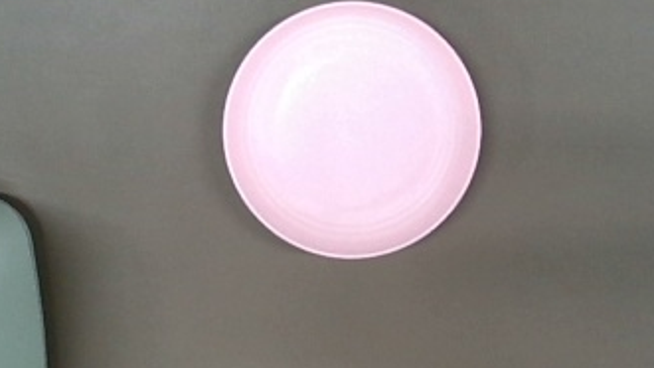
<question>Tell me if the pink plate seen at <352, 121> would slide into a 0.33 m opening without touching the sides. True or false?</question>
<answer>True.</answer>
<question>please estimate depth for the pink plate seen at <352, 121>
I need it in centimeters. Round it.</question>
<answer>About 61 cm.</answer>
